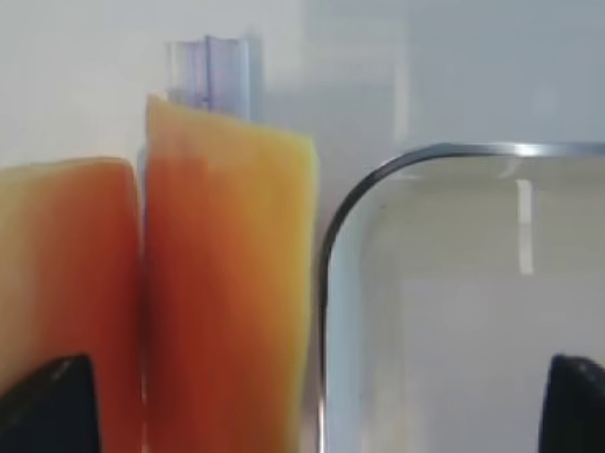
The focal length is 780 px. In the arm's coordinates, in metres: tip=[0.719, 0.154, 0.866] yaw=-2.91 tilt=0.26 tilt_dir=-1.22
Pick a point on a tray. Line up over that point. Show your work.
Tray: at (351, 201)
Where the gripper would land: (319, 386)
Offset right in the picture ~ 0.007 m
Offset up in the picture ~ 0.021 m
Picture right, in the arm's axes = (cos(yaw), sin(yaw)) = (cos(-2.91), sin(-2.91)) = (-0.973, -0.230)
Picture up, in the arm's axes = (-sin(yaw), cos(yaw)) = (0.230, -0.973)
Move = offset right * picture right + offset up * picture up = 0.007 * (-0.973, -0.230) + 0.021 * (0.230, -0.973) = (-0.002, -0.022) m
Target = tip + move = (0.719, 0.154) + (-0.002, -0.022) = (0.717, 0.132) m
Length of the move = sqrt((-0.002)**2 + (-0.022)**2) = 0.022 m
Lined up already (within 0.02 m)? 0.022 >= 0.02, so no
